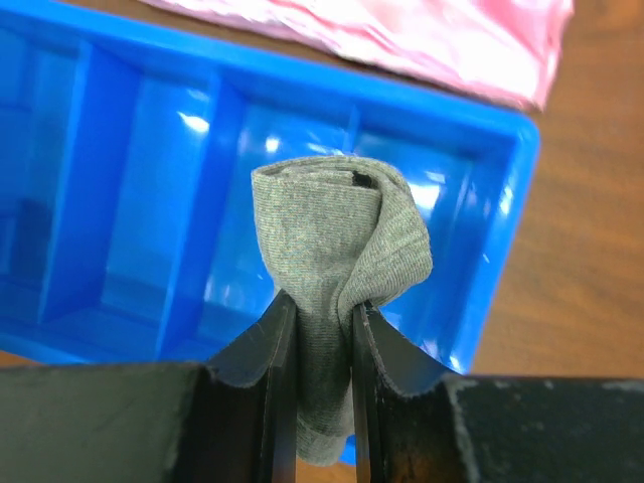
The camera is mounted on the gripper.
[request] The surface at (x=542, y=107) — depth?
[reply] Looks like 25.9 cm.
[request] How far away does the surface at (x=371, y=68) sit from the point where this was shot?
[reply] 27.3 cm, roughly.
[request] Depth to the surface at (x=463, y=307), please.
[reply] It's about 20.7 cm away.
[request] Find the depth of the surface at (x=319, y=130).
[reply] I'd say 27.8 cm.
